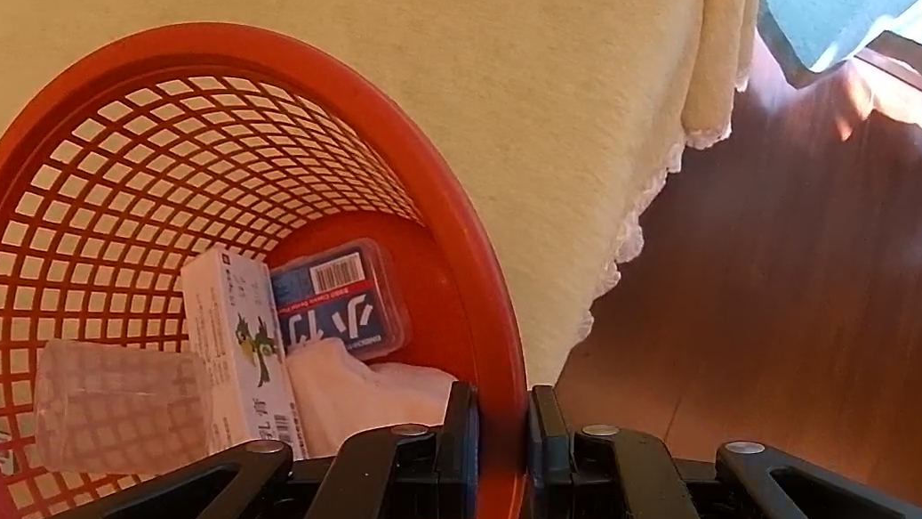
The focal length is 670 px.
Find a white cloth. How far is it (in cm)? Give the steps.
Pixel: (340, 394)
Edge pixels: (297, 404), (434, 368)
Size in the image = sqrt((434 - 297)^2 + (404 - 368)^2) = 142 px
Real size: about 6.5 cm
Depth = focal length * real size / size in the image = 670 * 6.5 / 142 = 30.7 cm
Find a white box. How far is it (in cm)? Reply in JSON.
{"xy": [232, 322], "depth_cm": 26.4}
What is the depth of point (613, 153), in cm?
38.1
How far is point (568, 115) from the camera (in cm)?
37.9
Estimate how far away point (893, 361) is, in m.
0.728
